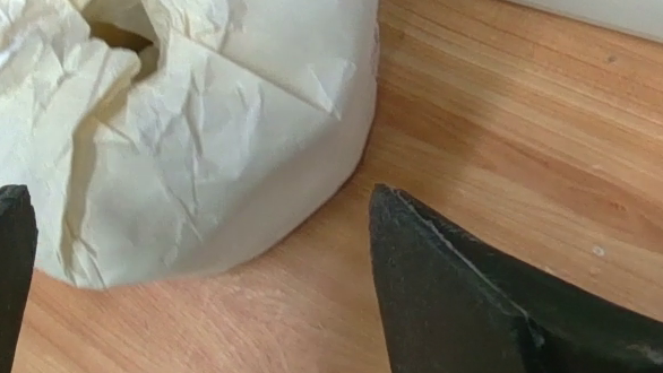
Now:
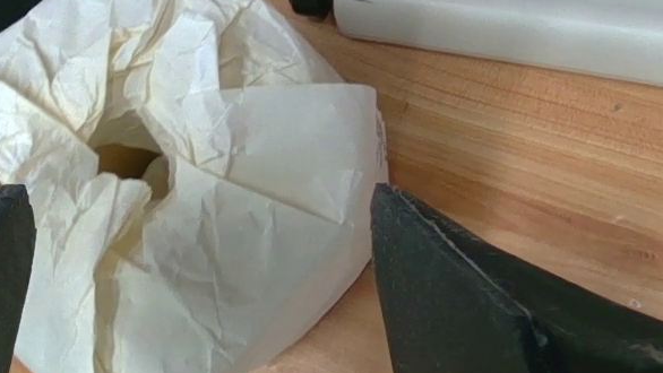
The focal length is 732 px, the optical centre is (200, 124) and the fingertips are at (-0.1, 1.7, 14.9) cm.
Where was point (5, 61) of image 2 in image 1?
out of view
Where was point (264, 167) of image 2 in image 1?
[259, 46]
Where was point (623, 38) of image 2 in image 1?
out of view
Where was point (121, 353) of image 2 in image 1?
[91, 219]
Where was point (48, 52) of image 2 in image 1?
out of view
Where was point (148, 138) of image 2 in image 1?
[143, 18]
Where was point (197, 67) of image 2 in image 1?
out of view
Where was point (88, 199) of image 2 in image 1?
[76, 63]
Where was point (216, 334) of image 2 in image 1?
[189, 208]
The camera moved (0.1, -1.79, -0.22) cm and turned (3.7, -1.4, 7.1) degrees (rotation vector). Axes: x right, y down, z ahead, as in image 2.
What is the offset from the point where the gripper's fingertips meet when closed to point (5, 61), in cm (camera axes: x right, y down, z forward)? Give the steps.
In image 1: out of view, so can't triangulate
Estimated depth ≈ 19.6 cm
Right of the camera = (x − centre x) × depth / focal length = (5 − 200) × 19.6 / 732 = -5.2 cm
Down from the camera = (y − centre y) × depth / focal length = (61 − 124) × 19.6 / 732 = -1.7 cm
Offset = (right, down, depth) − fingertips = (-5.2, -1.7, 19.6) − (-0.1, 1.7, 14.9) = (-5.1, -3.4, 4.7) cm
Between the fingers? no
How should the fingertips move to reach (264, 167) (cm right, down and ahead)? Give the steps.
In image 1: (259, 46)
Lens distortion: small
With the camera's turn undone = (259, 46) rotated by (-3.7, 1.4, -7.1) degrees = (270, 86)
Shift in y = 86 − 167 = -81 px
Pixels from centre = 86 − 124 = -38 px
Depth = (focal length × move down − pixels from centre × move ahead) / shift = (732 × (-1.79) − (-38) × (-0.22)) / (-81) = (-1310.28 − 8.36) / (-81) = -1318.64 / (-81) = 16.3 cm
Right of the camera = (x − centre x) × depth / focal length = (264 − 200) × 16.3 / 732 = 1.4 cm
Down from the camera = (y − centre y) × depth / focal length = (167 − 124) × 16.3 / 732 = 1.0 cm
Offset = (right, down, depth) − fingertips = (1.4, 1.0, 16.3) − (-0.1, 1.7, 14.9) = (1.5, -0.7, 1.4) cm
Between the fingers? maybe
